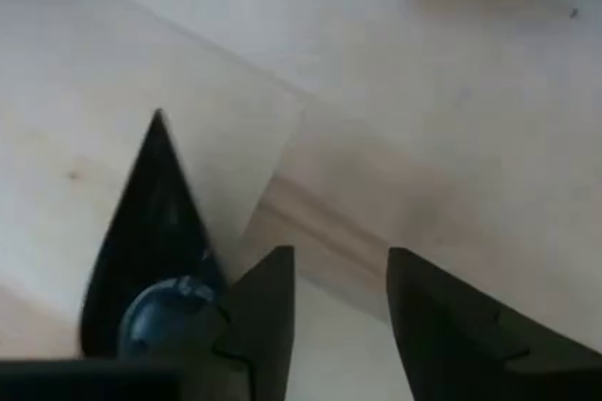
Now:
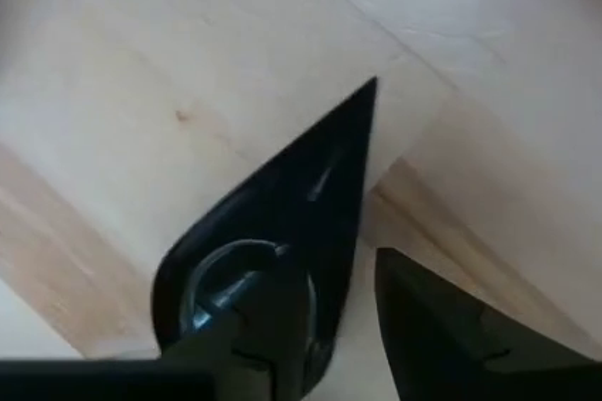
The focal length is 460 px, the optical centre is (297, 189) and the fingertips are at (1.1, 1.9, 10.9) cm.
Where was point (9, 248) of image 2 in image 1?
out of view
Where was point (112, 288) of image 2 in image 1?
[44, 346]
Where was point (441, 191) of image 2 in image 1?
[318, 195]
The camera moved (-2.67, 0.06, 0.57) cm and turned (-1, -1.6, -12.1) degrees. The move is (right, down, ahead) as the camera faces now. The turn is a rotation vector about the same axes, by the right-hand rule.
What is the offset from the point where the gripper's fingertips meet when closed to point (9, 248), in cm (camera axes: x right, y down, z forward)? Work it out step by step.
Same point in image 1: out of view, so can't triangulate
Depth by eye ≈ 15.4 cm
Right of the camera = (x − centre x) × depth / focal length = (9 − 297) × 15.4 / 460 = -9.6 cm
Down from the camera = (y − centre y) × depth / focal length = (248 − 189) × 15.4 / 460 = 2.0 cm
From the fingertips = (right, down, depth) − fingertips = (-9.6, 2.0, 15.4) − (1.1, 1.9, 10.9) = (-10.7, 0.1, 4.5) cm
Between the fingers? no
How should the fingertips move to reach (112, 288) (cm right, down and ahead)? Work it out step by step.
Same point in image 1: (44, 346)
Lens distortion: small
Without the rotation = (44, 346) rotated by (1, 1.6, 12.1) degrees = (36, 281)
Parallax in x = 36 − 112 = -76 px
Pixels from centre = 36 − 297 = -261 px
Depth = (focal length × move right − pixels from centre × move ahead) / parallax = (460 × (-2.67) − (-261) × 0.57) / (-76) = (-1228.2 − (-148.77)) / (-76) = -1079.43 / (-76) = 14.2 cm
Right of the camera = (x − centre x) × depth / focal length = (112 − 297) × 14.2 / 460 = -5.7 cm
Down from the camera = (y − centre y) × depth / focal length = (288 − 189) × 14.2 / 460 = 3.1 cm
From the fingertips = (right, down, depth) − fingertips = (-5.7, 3.1, 14.2) − (1.1, 1.9, 10.9) = (-6.8, 1.2, 3.3) cm
Between the fingers? no
